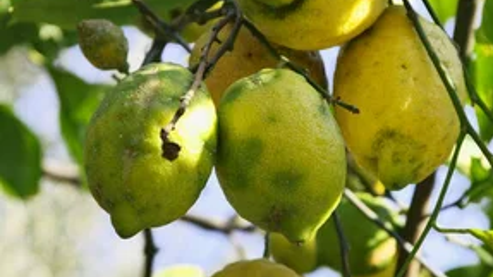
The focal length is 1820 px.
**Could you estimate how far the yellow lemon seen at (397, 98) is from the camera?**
Around 79 cm.

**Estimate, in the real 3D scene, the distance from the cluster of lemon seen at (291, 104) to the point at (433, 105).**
Around 9 cm.

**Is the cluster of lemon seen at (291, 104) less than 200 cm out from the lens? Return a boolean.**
True

